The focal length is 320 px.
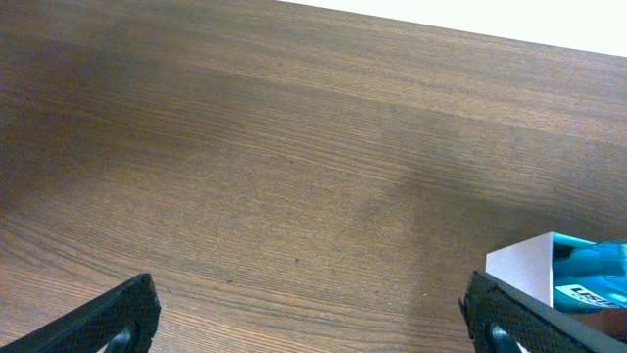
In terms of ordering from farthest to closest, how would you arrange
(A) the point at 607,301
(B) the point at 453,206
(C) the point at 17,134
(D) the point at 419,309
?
(C) the point at 17,134, (B) the point at 453,206, (D) the point at 419,309, (A) the point at 607,301

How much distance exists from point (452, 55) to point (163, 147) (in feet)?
1.285

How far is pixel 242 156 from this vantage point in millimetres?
364

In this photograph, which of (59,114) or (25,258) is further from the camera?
(59,114)

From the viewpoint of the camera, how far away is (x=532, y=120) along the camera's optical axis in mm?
388

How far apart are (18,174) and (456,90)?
0.527 m

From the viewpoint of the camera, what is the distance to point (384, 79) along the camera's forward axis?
412 mm

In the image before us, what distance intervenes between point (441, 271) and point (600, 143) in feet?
0.856

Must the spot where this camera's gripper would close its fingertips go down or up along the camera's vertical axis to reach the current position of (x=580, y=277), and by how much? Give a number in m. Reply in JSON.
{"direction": "down", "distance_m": 0.035}

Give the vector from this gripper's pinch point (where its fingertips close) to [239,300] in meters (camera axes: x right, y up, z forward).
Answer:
(-0.070, -0.083, 0.204)

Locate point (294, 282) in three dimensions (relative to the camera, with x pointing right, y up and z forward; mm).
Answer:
(-19, -102, 306)

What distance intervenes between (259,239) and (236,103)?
0.175 m

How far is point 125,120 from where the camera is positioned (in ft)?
1.258

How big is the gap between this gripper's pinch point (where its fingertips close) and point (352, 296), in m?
0.224

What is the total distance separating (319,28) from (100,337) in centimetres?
45.7

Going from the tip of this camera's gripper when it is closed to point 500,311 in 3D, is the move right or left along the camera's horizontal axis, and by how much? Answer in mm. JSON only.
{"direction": "right", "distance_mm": 47}

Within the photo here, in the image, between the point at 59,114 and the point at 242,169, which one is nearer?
the point at 242,169

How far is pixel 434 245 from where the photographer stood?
12.70 inches

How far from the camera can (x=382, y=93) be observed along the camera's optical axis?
40.3cm

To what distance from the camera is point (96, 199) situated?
0.339 meters

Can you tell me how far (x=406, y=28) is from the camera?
17.82 inches

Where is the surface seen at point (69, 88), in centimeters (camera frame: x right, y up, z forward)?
(-31.5, 11.3, 40.3)

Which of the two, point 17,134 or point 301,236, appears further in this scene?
point 17,134

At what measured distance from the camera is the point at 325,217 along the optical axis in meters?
0.334

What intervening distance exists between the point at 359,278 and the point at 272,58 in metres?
0.301

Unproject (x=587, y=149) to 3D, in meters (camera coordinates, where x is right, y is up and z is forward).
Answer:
(0.322, 0.032, 0.372)

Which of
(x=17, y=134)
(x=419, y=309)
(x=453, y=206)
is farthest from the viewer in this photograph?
(x=17, y=134)
